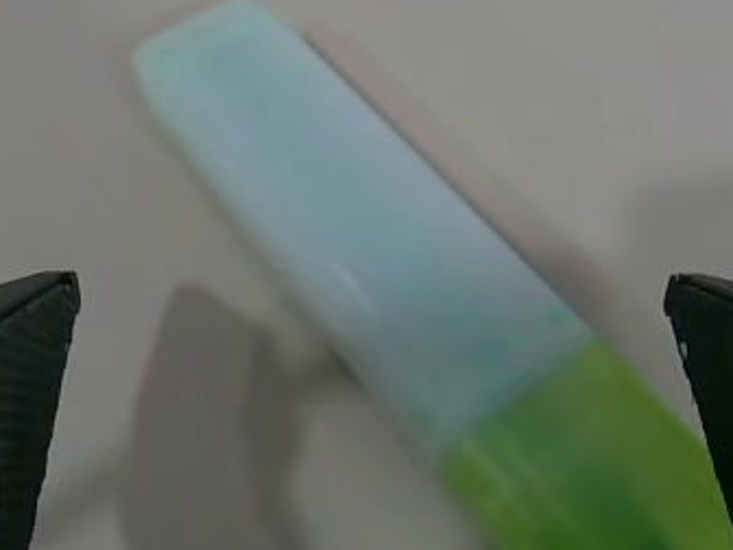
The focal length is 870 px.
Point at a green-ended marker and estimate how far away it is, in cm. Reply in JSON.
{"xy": [592, 489], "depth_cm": 9.6}
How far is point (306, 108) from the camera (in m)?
0.129
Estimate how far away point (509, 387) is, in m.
0.103
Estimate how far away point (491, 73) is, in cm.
14.1
